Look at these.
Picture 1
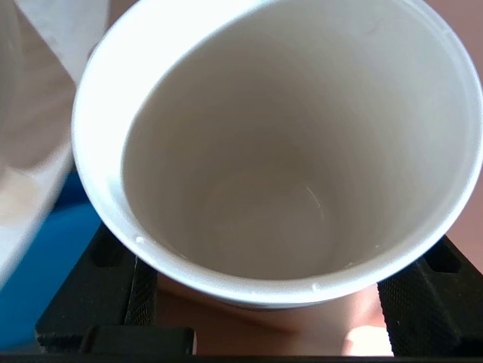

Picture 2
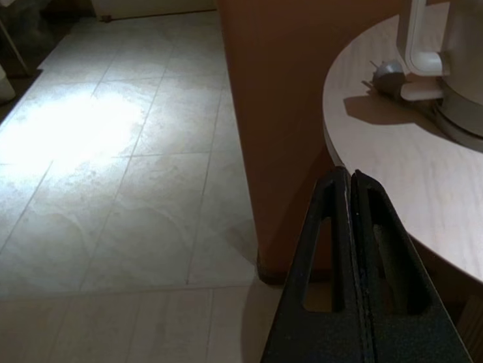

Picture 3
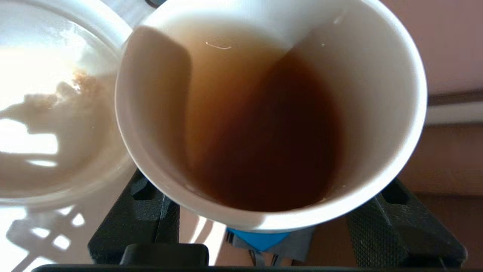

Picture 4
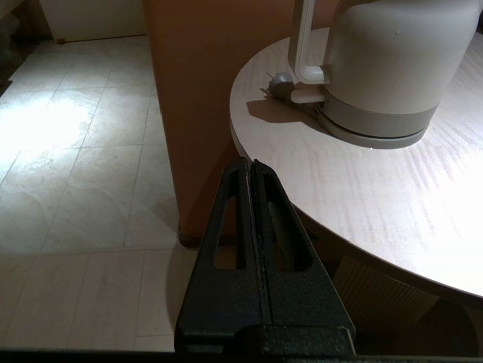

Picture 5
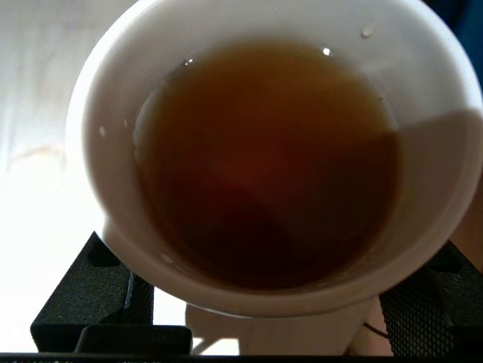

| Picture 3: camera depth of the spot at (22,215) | 0.156 m |
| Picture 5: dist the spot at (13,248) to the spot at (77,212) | 0.048 m |
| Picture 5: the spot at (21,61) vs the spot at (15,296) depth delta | 0.046 m |
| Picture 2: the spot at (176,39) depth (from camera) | 2.575 m |
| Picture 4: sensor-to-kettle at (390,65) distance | 0.346 m |
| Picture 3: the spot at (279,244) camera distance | 0.734 m |
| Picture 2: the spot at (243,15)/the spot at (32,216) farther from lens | The spot at (32,216) |
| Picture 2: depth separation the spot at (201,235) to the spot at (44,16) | 1.424 m |
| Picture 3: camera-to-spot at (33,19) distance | 0.163 m |
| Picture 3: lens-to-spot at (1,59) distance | 0.159 m |
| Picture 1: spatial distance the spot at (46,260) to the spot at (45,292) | 0.076 m |
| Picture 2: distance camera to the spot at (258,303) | 1.201 m |
